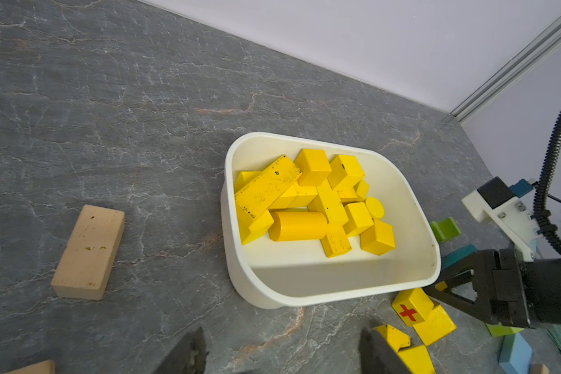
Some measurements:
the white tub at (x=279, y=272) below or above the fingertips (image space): Above.
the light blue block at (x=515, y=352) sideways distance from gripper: Right 31.3cm.
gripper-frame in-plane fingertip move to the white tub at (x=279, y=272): Right 0.4cm and down 11.1cm.
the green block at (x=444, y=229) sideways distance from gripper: Right 25.6cm.
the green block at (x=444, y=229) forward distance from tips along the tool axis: 28.6cm.
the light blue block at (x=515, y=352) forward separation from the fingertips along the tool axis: 16.8cm.
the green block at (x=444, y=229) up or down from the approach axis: Down.
